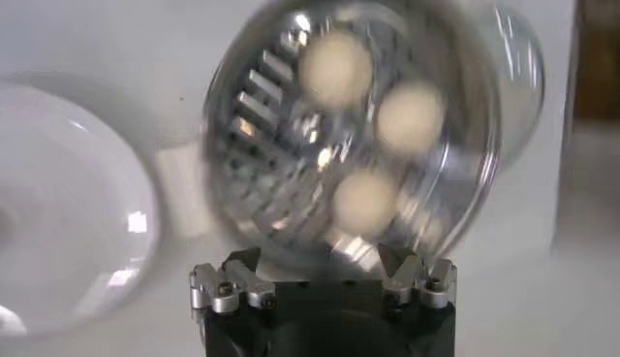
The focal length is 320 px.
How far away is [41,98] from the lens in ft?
1.207

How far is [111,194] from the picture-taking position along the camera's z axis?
42.5 cm

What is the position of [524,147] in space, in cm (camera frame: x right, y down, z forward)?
(42.2, -7.2, 62.9)

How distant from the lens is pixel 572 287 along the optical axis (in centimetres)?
63.9

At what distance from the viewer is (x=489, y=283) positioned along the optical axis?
26.55 inches

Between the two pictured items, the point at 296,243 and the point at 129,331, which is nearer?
the point at 296,243

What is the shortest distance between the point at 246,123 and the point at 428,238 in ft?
0.758

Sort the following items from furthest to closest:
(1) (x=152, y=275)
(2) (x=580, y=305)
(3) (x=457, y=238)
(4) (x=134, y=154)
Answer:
(2) (x=580, y=305) > (1) (x=152, y=275) > (4) (x=134, y=154) > (3) (x=457, y=238)

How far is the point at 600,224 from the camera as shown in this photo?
0.789m

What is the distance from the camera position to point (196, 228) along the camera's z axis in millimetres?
480

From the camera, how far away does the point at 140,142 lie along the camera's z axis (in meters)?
0.430

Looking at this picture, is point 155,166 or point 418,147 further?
point 155,166

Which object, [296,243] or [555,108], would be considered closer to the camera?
[296,243]

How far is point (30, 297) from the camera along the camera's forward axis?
1.406ft

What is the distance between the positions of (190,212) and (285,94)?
251 millimetres

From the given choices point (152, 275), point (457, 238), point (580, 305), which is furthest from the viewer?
point (580, 305)

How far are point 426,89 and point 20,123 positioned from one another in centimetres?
47.6

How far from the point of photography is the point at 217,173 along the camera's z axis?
0.320 metres

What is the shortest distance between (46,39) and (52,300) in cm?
34.0

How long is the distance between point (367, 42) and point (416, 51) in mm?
59

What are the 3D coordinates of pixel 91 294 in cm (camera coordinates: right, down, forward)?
(-31.3, 15.6, 44.8)

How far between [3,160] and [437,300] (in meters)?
0.502

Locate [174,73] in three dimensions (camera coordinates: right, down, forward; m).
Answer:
(-0.184, -0.148, 0.424)
